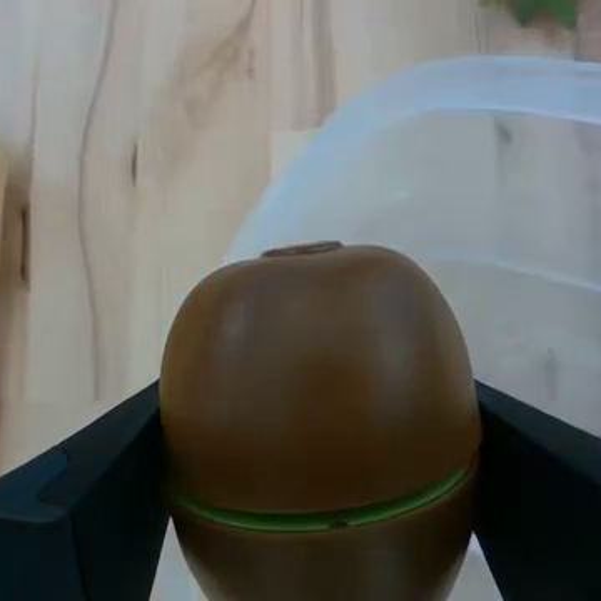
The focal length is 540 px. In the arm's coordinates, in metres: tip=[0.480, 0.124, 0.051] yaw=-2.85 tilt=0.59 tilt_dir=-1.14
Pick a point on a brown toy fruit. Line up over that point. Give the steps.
Brown toy fruit: pixel (323, 416)
Spot straight below the gripper: (309, 400)
Error right in the image ≈ 0.002 m
Error up in the image ≈ -0.005 m
Image right, in the arm's axes = (cos(yaw), sin(yaw)) = (cos(-2.85), sin(-2.85)) = (-0.958, -0.287)
Image up, in the arm's axes = (-sin(yaw), cos(yaw)) = (0.287, -0.958)
Move = error right * image right + error up * image up = 0.002 * (-0.958, -0.287) + (-0.005) * (0.287, -0.958) = (-0.003, 0.004) m
New position = tip + move = (0.480, 0.124) + (-0.003, 0.004) = (0.477, 0.128) m
Length of the move = sqrt((-0.003)^2 + 0.004^2) = 0.005 m
Lined up before moving (within 0.02 m)? 0.005 < 0.02, so yes
